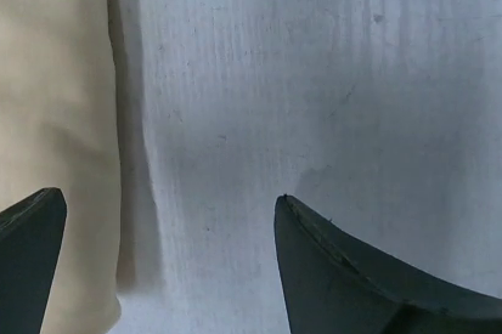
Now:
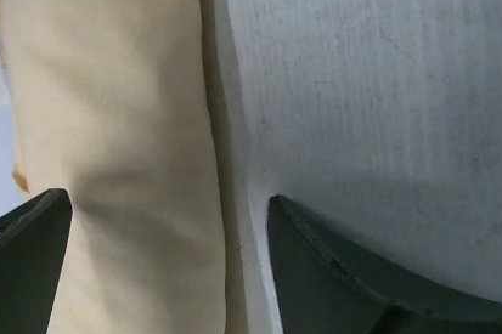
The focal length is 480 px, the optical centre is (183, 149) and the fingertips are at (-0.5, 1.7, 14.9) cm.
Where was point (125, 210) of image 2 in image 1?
[40, 123]
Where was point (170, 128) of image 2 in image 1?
[84, 46]
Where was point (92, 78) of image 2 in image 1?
out of view
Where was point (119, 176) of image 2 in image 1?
[37, 87]
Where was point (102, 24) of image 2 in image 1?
out of view
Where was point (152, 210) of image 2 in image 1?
[66, 122]
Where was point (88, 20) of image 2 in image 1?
out of view
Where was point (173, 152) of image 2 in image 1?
[86, 68]
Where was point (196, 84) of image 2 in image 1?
[103, 13]
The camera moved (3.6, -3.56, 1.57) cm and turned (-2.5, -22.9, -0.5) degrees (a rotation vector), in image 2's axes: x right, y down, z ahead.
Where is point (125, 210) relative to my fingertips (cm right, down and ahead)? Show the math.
Match in image 1: (40, 123)
Lens distortion: small
Corrected for the turn = (40, 123) rotated by (2.5, 22.9, 0.5) degrees = (236, 103)
Disparity in x = 236 − 125 = 111 px
Pixels from centre = 236 − 183 = 53 px
Depth = (focal length × move right − pixels from centre × move ahead) ÷ disparity = (480 × 3.6 − 53 × 1.57) ÷ 111 = (1728 − 83.21) ÷ 111 = 1644.79 ÷ 111 = 14.8 cm
Right of the camera = (x − centre x) × depth ÷ focal length = (125 − 183) × 14.8 ÷ 480 = -1.8 cm
Down from the camera = (y − centre y) × depth ÷ focal length = (210 − 149) × 14.8 ÷ 480 = 1.9 cm
From the fingertips = (right, down, depth) − fingertips = (-1.8, 1.9, 14.8) − (-0.5, 1.7, 14.9) = (-1.3, 0.2, -0.1) cm
Between the fingers? yes
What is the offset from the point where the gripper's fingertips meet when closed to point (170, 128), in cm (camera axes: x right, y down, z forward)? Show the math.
Match in image 1: (84, 46)
Lens distortion: small
Corrected for the turn = (84, 46) rotated by (2.5, 22.9, 0.5) degrees = (279, 24)
Disparity in x = 279 − 170 = 109 px
Pixels from centre = 279 − 183 = 96 px
Depth = (focal length × move right − pixels from centre × move ahead) ÷ disparity = (480 × 3.6 − 96 × 1.57) ÷ 109 = (1728 − 150.72) ÷ 109 = 1577.28 ÷ 109 = 14.5 cm
Right of the camera = (x − centre x) × depth ÷ focal length = (170 − 183) × 14.5 ÷ 480 = -0.4 cm
Down from the camera = (y − centre y) × depth ÷ focal length = (128 − 149) × 14.5 ÷ 480 = -0.6 cm
From the fingertips = (right, down, depth) − fingertips = (-0.4, -0.6, 14.5) − (-0.5, 1.7, 14.9) = (0.1, -2.3, -0.4) cm
Between the fingers? no
